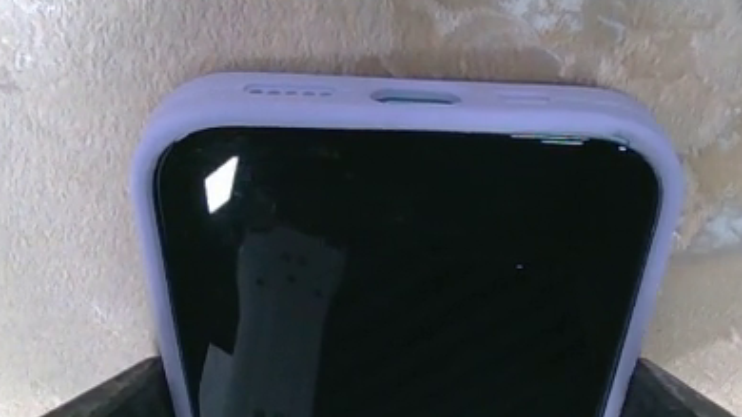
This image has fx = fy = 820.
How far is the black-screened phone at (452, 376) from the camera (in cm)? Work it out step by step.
Real span: about 7.5 cm
Edges: (162, 363), (629, 384)
Span in the image = sqrt((629 - 162)^2 + (384 - 363)^2) = 467 px
Distance = focal length * real span / span in the image = 820 * 7.5 / 467 = 13.2 cm
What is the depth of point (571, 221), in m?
0.113
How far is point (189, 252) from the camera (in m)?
0.116
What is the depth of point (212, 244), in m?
0.116
